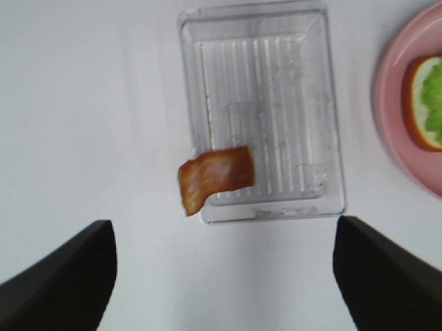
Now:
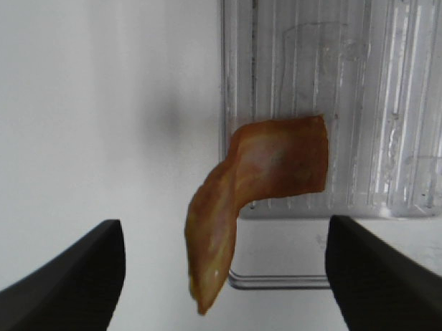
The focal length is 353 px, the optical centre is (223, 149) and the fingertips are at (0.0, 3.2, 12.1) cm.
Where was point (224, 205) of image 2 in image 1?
[195, 177]
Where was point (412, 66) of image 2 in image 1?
[287, 120]
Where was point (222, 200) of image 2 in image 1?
[194, 175]
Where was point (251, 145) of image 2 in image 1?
[212, 163]
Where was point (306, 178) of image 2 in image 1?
[243, 178]
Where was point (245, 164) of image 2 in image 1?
[209, 172]
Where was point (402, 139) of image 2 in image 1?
[290, 156]
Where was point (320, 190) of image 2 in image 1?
[252, 184]
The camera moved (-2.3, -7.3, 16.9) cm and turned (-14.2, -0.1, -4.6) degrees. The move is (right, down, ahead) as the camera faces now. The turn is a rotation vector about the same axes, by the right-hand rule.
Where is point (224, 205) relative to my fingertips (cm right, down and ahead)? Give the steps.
In image 1: (195, 177)
Lens distortion: small
Corrected for the turn = (195, 177) rotated by (14.2, 0.1, 4.6) degrees = (197, 87)
Parallax in y = 87 - 205 = -118 px
Pixels from centre = 87 - 149 = -62 px
Depth = (focal length * move down - pixels from centre * move ahead) / parallax = (353 * (-7.3) - (-62) * 16.9) / (-118) = (-2576.9 - (-1047.8)) / (-118) = -1529.1 / (-118) = 13.0 cm
Right of the camera = (x - centre x) * depth / focal length = (224 - 223) * 13.0 / 353 = 0.0 cm
Down from the camera = (y - centre y) * depth / focal length = (205 - 149) * 13.0 / 353 = 2.1 cm
From the fingertips = (right, down, depth) - fingertips = (0.0, 2.1, 13.0) - (0.0, 3.2, 12.1) = (0.0, -1.1, 0.9) cm
If I closed now, would that point be between the fingertips? maybe
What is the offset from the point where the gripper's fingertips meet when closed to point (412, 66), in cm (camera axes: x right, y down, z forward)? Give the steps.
In image 1: (287, 120)
Lens distortion: small
Corrected for the turn = (287, 120) rotated by (14.2, 0.1, 4.6) degrees = (297, 34)
Parallax in x = 297 - 412 = -115 px
Pixels from centre = 297 - 223 = 74 px
Depth = (focal length * move right - pixels from centre * move ahead) / parallax = (353 * (-2.3) - 74 * 16.9) / (-115) = (-811.9 - 1250.6) / (-115) = -2062.5 / (-115) = 17.9 cm
Right of the camera = (x - centre x) * depth / focal length = (412 - 223) * 17.9 / 353 = 9.6 cm
Down from the camera = (y - centre y) * depth / focal length = (66 - 149) * 17.9 / 353 = -4.2 cm
From the fingertips = (right, down, depth) - fingertips = (9.6, -4.2, 17.9) - (0.0, 3.2, 12.1) = (9.6, -7.4, 5.8) cm
If I closed now, would that point be between the fingertips? no
